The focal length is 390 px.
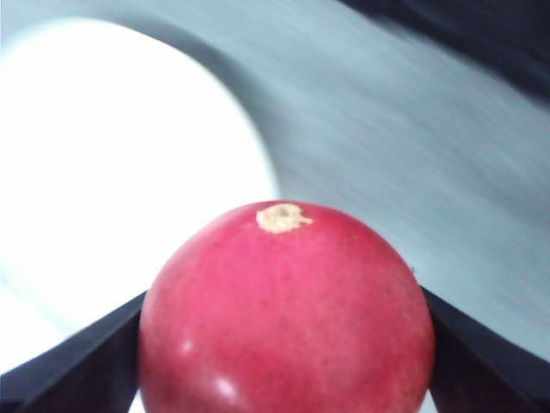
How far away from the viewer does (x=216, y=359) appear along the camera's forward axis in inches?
2.73

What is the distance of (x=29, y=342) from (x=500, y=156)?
1.103ft

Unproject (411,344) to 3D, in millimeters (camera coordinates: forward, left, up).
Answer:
(78, -26, -28)

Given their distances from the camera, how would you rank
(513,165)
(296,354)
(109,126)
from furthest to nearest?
(109,126) > (513,165) > (296,354)

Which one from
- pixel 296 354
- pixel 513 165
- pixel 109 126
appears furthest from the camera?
pixel 109 126

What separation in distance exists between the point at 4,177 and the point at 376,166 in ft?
0.773

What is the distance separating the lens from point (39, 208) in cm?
25.9

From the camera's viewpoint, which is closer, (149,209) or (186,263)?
(186,263)

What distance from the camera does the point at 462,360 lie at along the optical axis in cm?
7.8

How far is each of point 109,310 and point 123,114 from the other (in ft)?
0.418

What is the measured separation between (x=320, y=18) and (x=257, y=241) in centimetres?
16.6

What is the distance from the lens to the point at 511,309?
0.208 metres

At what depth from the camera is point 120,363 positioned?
82 millimetres

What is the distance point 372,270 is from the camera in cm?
8.1

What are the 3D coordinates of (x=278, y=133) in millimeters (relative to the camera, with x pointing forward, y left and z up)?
(223, 3, 41)

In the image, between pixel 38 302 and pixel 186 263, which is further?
pixel 38 302

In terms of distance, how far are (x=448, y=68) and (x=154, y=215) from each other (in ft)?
0.611

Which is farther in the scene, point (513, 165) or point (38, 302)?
point (38, 302)

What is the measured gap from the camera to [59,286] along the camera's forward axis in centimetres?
26.1

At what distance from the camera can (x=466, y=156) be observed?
202 mm

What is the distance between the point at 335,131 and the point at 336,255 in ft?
0.476

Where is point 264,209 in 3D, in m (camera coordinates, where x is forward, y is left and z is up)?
(0.094, 0.004, -0.001)

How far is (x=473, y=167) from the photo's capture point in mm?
201
